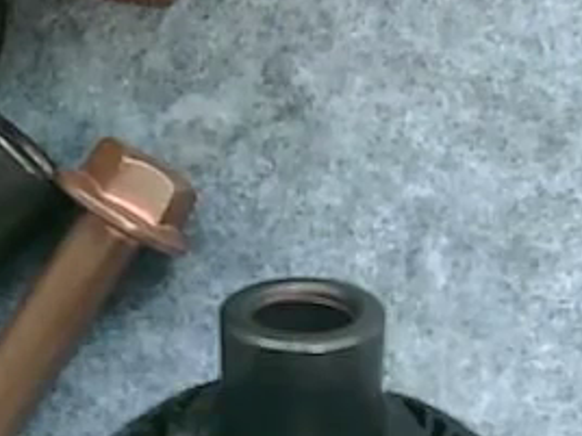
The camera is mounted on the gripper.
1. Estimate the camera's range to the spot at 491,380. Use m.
0.138
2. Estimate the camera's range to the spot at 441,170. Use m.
0.142
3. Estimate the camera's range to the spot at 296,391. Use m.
0.104
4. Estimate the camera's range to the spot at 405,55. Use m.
0.145
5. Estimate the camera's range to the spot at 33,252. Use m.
0.150
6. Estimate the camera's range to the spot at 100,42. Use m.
0.153
